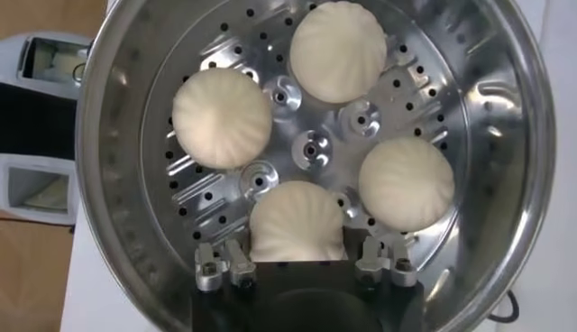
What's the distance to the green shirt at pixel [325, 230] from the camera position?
not in frame

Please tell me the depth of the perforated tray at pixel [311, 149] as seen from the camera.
approx. 0.250 meters

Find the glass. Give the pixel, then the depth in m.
no glass visible

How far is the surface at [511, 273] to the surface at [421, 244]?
approx. 0.074 meters

